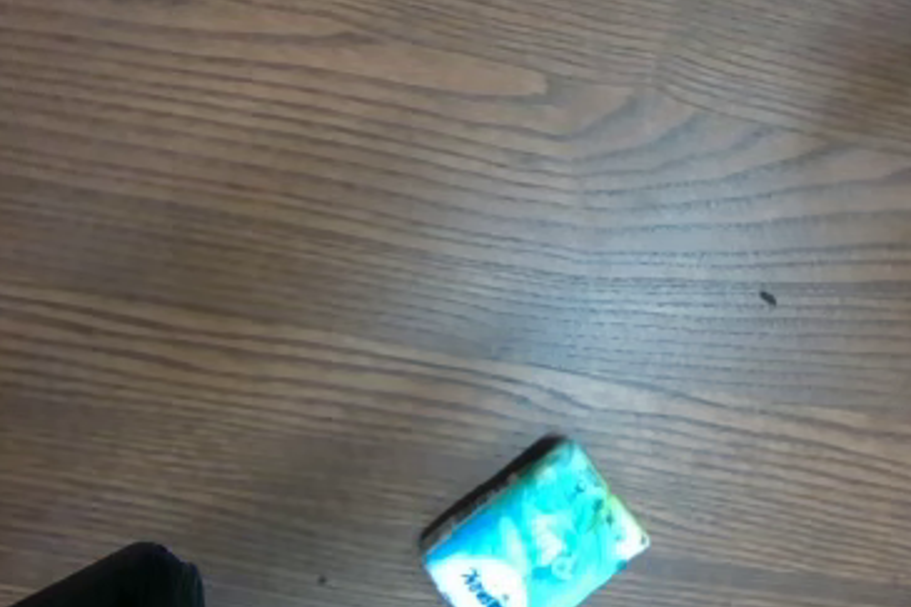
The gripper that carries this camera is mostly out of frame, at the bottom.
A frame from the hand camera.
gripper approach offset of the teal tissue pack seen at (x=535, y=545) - 6.6 inches.
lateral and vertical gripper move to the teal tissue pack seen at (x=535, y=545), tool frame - Left by 0.6 inches / down by 5.7 inches.
